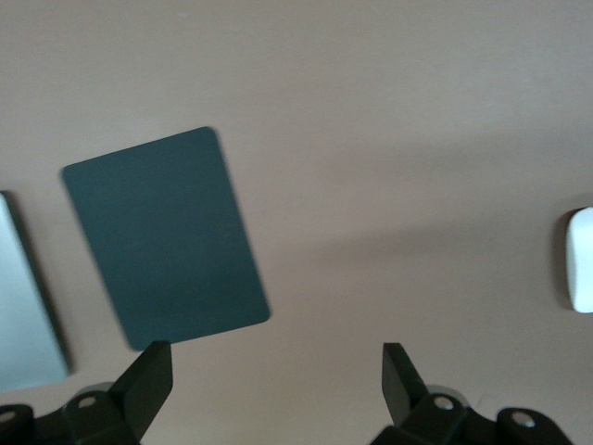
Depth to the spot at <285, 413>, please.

41.1 centimeters

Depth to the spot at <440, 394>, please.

10.9 centimeters

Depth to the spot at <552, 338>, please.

39.3 centimeters

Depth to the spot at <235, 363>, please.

39.7 centimeters

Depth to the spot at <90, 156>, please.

34.8 centimeters

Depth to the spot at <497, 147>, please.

34.9 centimeters

